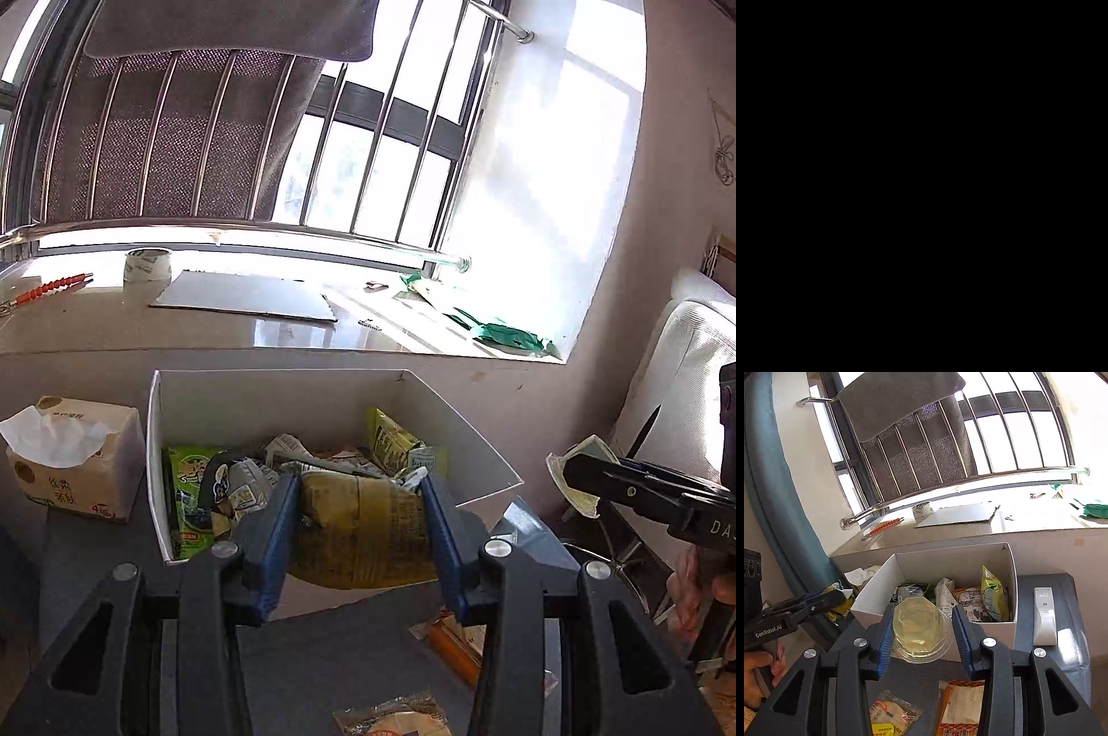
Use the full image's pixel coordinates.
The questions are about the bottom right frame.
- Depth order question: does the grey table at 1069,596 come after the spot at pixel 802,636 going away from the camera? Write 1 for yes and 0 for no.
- 0
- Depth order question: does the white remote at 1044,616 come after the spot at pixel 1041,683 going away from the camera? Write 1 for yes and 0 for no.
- 1
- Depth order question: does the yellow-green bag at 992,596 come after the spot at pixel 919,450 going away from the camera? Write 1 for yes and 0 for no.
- 0
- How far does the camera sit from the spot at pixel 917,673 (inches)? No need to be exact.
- 10 inches, roughly.
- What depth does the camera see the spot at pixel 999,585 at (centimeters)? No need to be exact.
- Close to 29 centimeters.
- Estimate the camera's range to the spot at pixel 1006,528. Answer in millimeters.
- Estimated at 386 millimeters.
